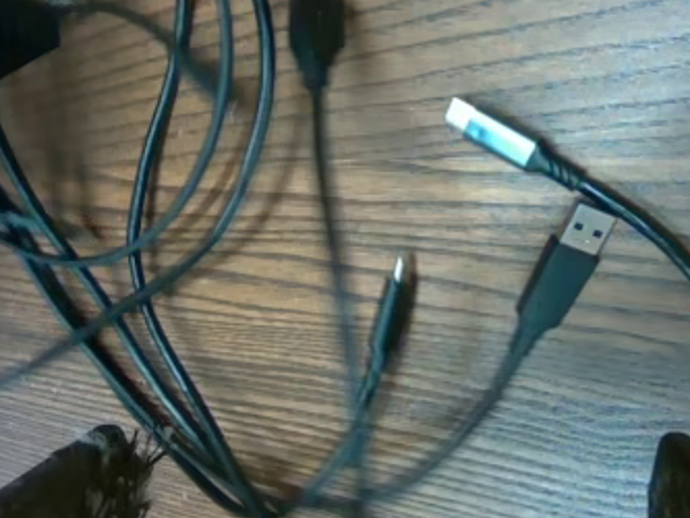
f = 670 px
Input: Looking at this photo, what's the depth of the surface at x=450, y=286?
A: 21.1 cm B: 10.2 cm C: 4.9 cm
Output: A
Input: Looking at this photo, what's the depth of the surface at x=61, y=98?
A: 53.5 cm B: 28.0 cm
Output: B
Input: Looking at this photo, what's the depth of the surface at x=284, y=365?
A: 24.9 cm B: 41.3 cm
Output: A
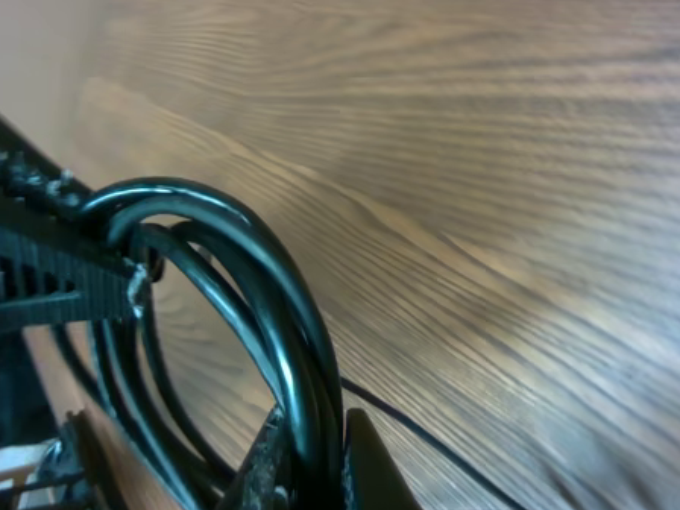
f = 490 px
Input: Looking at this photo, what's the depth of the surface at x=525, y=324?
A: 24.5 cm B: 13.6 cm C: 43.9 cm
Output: A
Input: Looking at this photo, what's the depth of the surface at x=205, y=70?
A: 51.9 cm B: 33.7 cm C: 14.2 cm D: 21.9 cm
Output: A
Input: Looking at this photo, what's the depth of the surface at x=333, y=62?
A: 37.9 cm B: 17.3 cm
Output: A
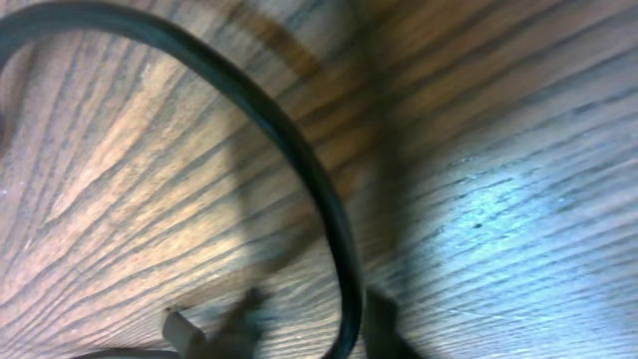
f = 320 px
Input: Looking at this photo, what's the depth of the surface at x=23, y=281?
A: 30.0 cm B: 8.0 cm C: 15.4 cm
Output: C
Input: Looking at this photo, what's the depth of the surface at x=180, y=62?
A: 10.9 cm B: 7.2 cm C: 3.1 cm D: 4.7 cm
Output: B
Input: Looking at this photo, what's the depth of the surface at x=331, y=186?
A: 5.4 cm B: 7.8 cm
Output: B
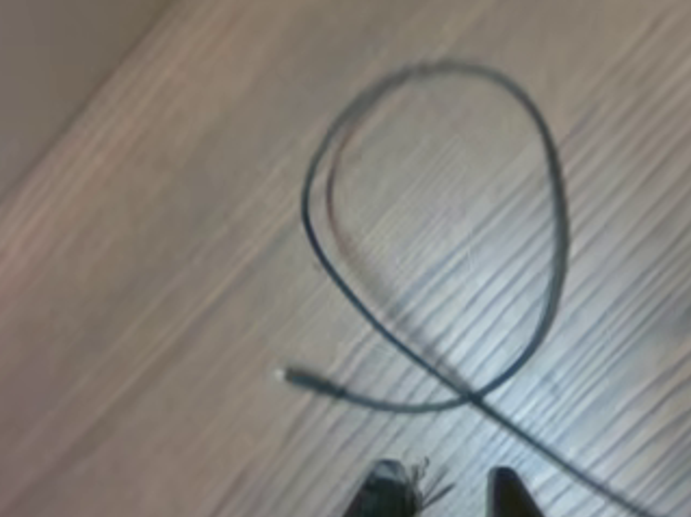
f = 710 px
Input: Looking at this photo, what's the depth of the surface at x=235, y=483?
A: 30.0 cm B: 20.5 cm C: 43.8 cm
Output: C
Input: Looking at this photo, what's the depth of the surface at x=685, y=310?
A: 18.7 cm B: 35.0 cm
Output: B
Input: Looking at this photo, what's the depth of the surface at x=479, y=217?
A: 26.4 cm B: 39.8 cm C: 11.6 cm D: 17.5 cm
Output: B
